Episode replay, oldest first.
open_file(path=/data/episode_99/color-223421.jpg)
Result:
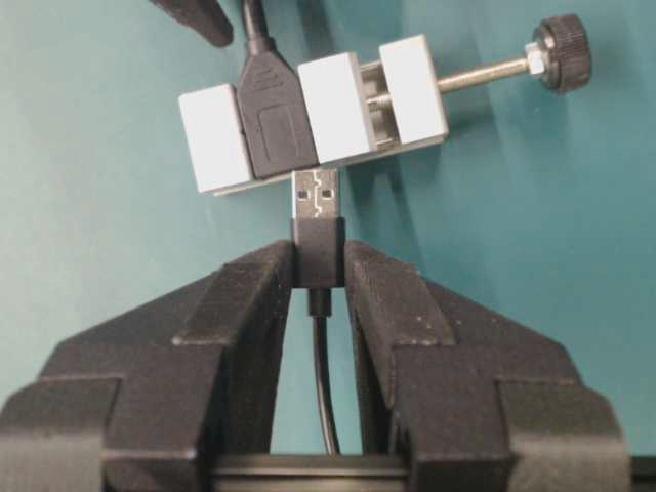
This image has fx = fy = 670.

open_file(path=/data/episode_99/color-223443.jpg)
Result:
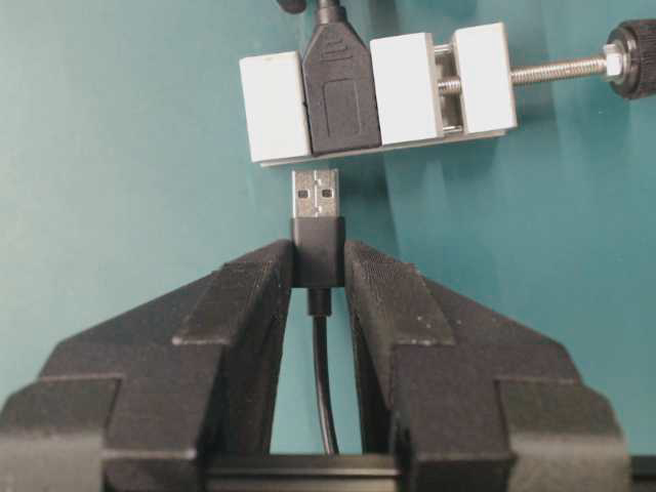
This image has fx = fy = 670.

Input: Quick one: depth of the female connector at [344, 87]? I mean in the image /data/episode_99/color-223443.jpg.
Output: 148mm
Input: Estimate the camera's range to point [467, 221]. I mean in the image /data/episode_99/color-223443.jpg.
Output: 169mm
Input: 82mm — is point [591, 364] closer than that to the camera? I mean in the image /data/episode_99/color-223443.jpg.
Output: Nope
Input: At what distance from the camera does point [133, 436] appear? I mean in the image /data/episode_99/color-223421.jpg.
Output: 67mm
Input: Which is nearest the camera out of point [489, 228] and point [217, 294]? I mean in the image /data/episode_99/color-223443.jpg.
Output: Point [217, 294]
